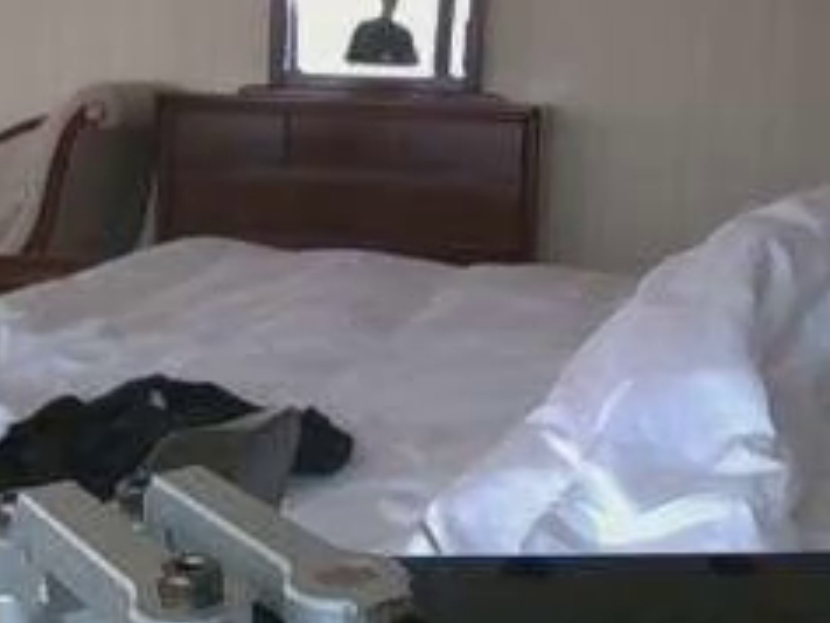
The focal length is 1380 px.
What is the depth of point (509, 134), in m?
4.023
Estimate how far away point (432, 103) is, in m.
4.036
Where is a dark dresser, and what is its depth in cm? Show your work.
Pixel: (281, 169)
Edges: (160, 167), (538, 182)
Apparent size = √((538 − 160)² + (182 − 167)²) = 378 px
True size ≈ 112.2 cm
Distance = focal length × true size ÷ apparent size = 1380 × 112.2 ÷ 378 = 409.6 cm
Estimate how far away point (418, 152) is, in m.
4.039
